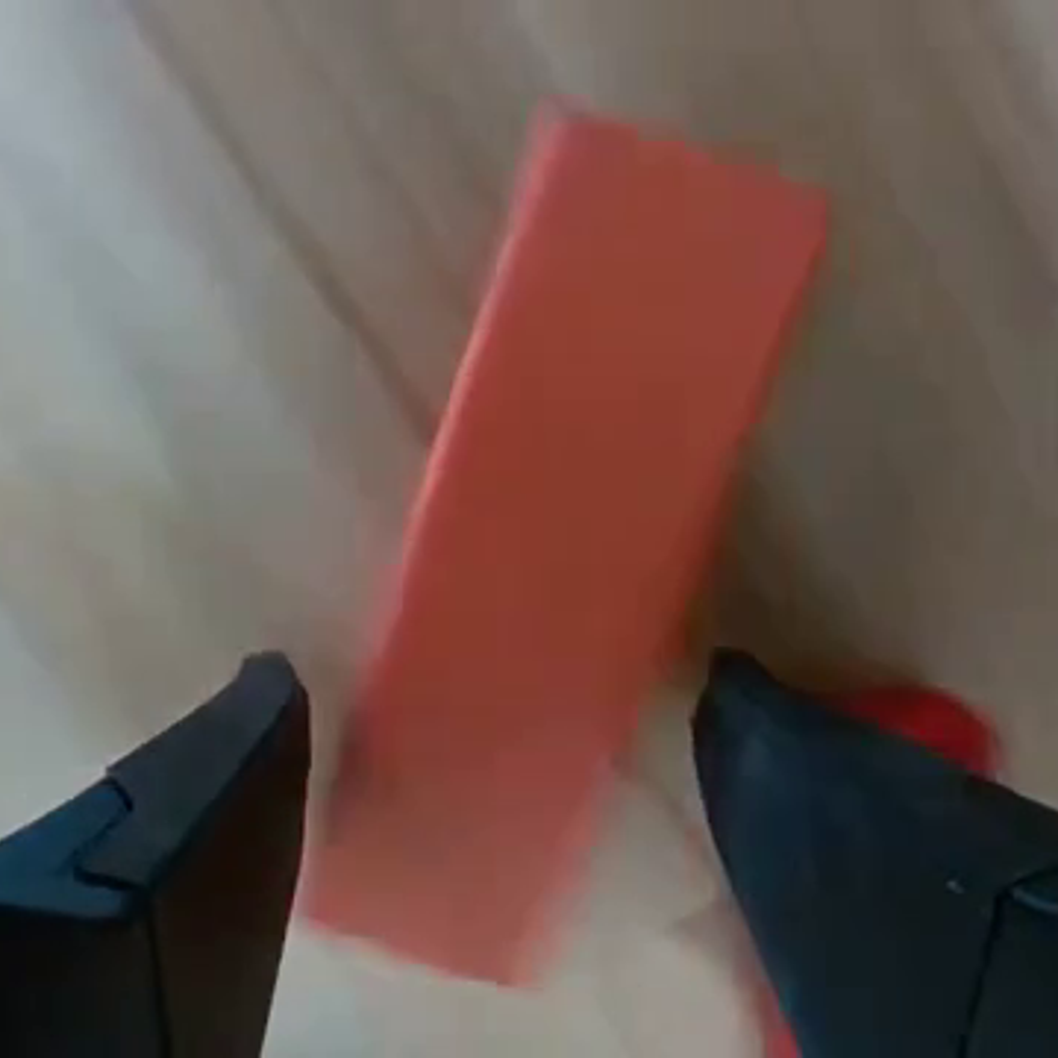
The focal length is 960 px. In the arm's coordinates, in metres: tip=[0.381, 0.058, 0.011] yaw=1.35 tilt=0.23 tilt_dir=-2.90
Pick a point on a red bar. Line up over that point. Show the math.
Red bar: at (580, 530)
Where the gripper would land: (500, 704)
Error right in the image ≈ 0.009 m
Error up in the image ≈ 0.021 m
Image right, in the arm's axes = (cos(yaw), sin(yaw)) = (cos(1.35), sin(1.35)) = (0.219, 0.976)
Image up, in the arm's axes = (-sin(yaw), cos(yaw)) = (-0.976, 0.219)
Move = error right * image right + error up * image up = 0.009 * (0.219, 0.976) + 0.021 * (-0.976, 0.219) = (-0.019, 0.013) m
Goal = tip + move = (0.381, 0.058) + (-0.019, 0.013) = (0.362, 0.071) m
Distance to move = sqrt((-0.019)^2 + 0.013^2) = 0.023 m
Lined up before moving (within 0.02 m)? 0.023 >= 0.02, so no
